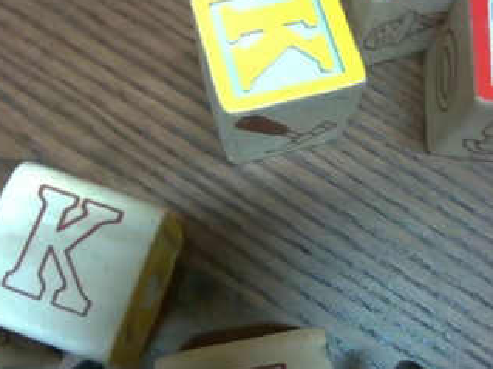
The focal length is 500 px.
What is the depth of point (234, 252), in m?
0.120
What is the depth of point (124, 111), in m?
0.129
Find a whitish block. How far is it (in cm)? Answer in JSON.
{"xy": [70, 267], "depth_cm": 8.8}
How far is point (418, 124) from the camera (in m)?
0.129
